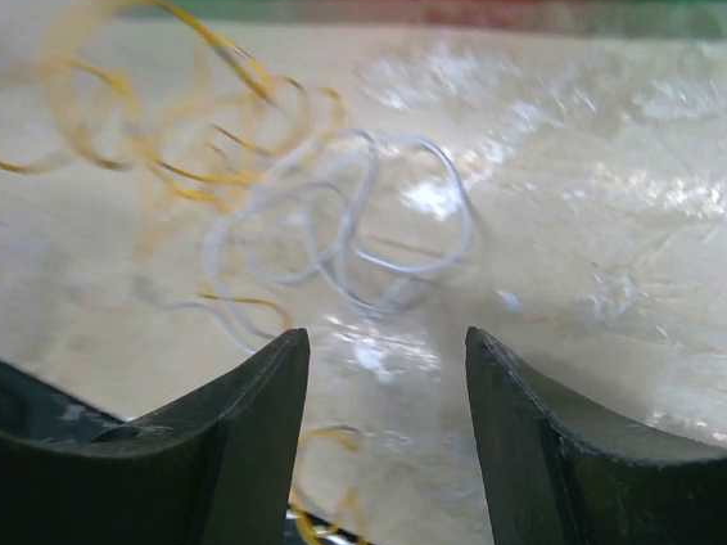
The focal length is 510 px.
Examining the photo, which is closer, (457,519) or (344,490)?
(457,519)

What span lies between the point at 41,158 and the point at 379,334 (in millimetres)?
239

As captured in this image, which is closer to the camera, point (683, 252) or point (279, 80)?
point (683, 252)

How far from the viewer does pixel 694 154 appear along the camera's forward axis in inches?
5.95

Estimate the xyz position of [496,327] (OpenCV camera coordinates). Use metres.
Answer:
(0.048, 0.020, 0.179)

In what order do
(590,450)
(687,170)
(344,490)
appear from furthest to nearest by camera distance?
(344,490) → (687,170) → (590,450)

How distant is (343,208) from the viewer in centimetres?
20.9

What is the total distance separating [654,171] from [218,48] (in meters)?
0.196

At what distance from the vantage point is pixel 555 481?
6.8 centimetres

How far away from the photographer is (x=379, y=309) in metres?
0.201

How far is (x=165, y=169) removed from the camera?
0.257 meters

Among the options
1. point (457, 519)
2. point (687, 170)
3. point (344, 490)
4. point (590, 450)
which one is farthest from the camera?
point (344, 490)

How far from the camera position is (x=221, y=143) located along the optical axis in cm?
24.0

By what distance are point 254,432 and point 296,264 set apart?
131 mm

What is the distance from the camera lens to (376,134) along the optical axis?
0.203m

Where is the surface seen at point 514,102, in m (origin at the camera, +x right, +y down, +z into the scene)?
(0.054, -0.061, 0.178)

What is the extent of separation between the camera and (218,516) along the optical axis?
2.94 inches

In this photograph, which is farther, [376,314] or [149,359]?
[149,359]

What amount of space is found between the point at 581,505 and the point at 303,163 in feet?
0.604

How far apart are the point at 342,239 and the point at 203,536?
0.150 metres

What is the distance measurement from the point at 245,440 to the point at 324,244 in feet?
0.433

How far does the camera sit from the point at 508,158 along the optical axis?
0.178m

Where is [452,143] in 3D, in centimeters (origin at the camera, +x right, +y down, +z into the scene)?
(3.3, -4.8, 18.8)
